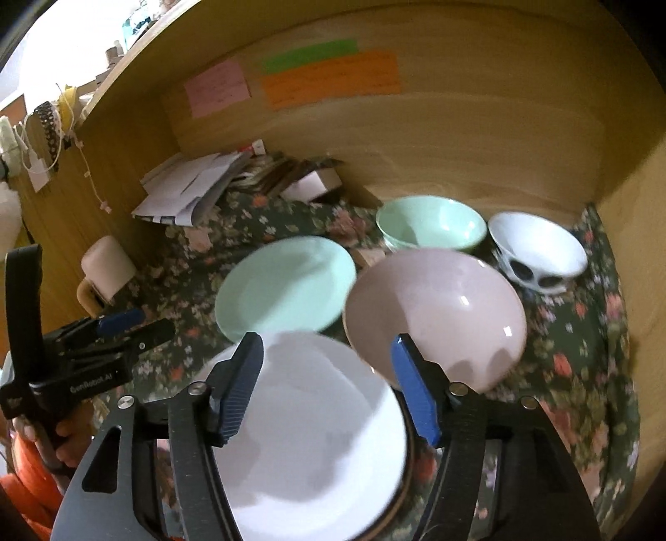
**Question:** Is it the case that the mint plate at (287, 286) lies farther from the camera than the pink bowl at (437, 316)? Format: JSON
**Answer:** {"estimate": true}

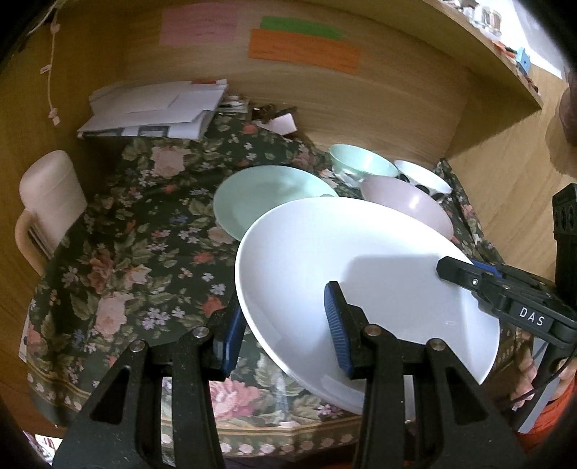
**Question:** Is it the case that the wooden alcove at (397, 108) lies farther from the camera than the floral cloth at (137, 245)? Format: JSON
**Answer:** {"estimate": true}

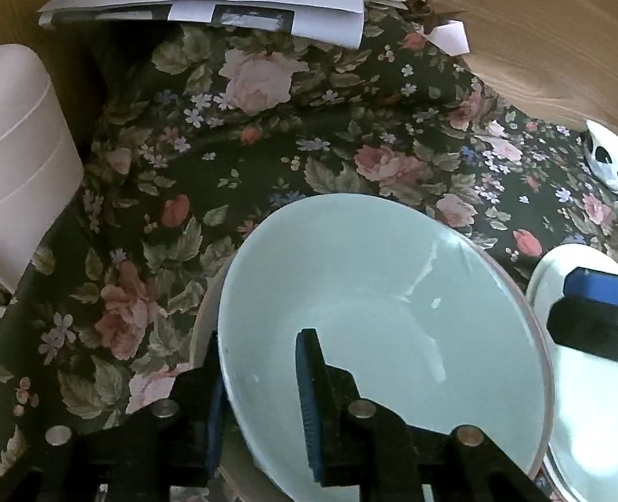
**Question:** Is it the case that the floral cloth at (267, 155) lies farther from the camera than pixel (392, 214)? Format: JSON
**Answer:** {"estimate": true}

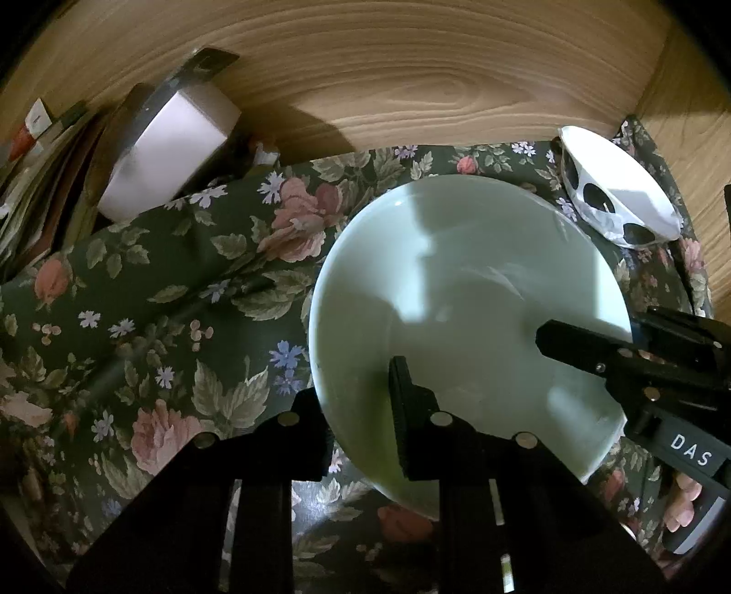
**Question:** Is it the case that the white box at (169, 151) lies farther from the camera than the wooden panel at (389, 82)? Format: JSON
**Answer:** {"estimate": false}

